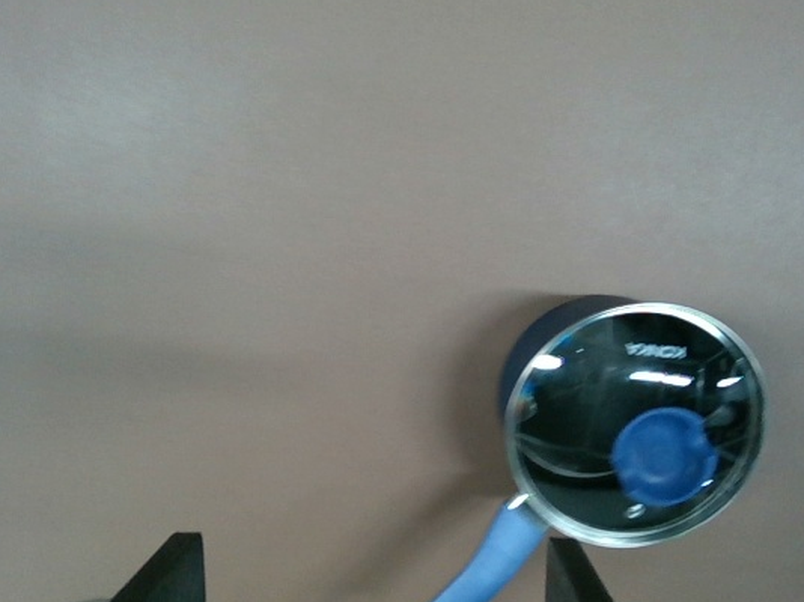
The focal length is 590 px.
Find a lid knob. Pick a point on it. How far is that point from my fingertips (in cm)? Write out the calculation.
Where the fingertips would meet: at (376, 570), depth ~ 16.4 cm
Lid knob: at (663, 455), depth ~ 34.3 cm
Forward = object depth - fingertip depth = 34.3 - 16.4 = 17.9 cm
Right of the fingertips ~ 15.8 cm
Down from the fingertips ~ 0.0 cm
Distance = sqrt(forward**2 + right**2 + down**2) = sqrt(17.9**2 + 15.8**2 + 0.0**2) = 23.9 cm
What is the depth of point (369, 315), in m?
0.454
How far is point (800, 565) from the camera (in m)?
0.502
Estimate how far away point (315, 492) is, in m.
0.489
